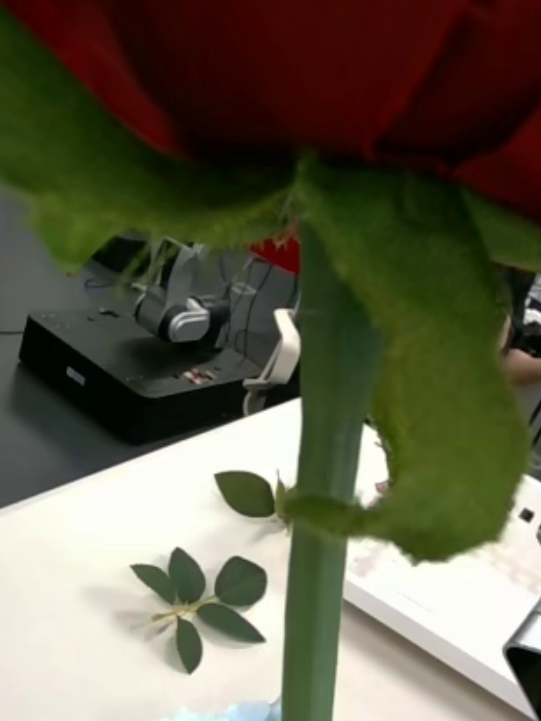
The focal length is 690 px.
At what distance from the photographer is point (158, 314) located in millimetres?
2492

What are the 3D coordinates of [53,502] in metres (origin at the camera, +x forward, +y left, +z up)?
(0.607, 0.192, -0.127)

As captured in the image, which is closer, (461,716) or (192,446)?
(461,716)

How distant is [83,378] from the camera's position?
233.0cm

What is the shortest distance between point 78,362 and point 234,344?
77.3cm

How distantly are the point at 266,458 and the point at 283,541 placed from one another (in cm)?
16.2

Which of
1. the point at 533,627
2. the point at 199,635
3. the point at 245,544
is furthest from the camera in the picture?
the point at 245,544

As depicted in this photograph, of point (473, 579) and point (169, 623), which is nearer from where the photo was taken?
point (169, 623)

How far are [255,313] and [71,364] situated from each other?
45.64 inches

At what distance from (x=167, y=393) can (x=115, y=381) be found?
0.561 feet

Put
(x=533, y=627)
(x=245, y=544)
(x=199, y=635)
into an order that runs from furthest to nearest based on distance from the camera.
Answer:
(x=245, y=544) > (x=199, y=635) > (x=533, y=627)

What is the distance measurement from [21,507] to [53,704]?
20.2cm

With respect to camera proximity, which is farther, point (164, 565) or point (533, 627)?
point (164, 565)

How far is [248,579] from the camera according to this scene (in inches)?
23.36

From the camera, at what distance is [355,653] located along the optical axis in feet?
1.836

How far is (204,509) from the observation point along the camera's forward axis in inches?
26.84

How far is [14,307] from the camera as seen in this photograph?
292.3cm

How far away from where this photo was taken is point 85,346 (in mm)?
2356

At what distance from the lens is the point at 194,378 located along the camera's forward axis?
243.2cm

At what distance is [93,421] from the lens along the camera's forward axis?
2337mm

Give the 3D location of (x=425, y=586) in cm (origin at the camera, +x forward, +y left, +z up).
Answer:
(67.2, -15.7, -22.9)

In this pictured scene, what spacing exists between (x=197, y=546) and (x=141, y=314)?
201.5 cm

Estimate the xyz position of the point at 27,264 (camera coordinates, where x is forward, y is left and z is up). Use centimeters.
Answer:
(342.9, 116.9, 45.7)
